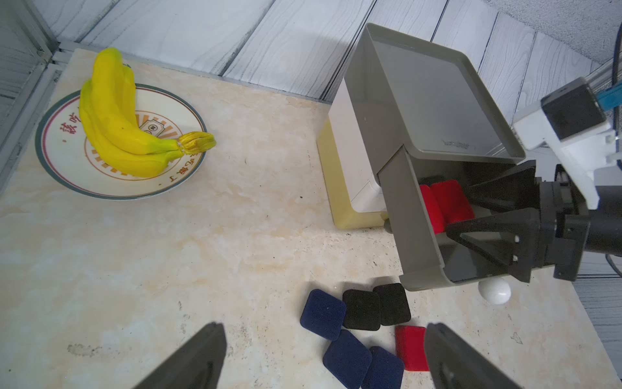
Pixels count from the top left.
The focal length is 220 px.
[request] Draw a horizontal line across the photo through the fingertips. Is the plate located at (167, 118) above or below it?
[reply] above
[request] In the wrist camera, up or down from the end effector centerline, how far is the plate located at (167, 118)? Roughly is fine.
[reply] up: 46 mm
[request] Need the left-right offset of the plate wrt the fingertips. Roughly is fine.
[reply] left: 250 mm
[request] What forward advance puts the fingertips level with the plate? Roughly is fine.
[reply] 320 mm
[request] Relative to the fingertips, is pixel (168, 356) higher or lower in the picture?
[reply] lower
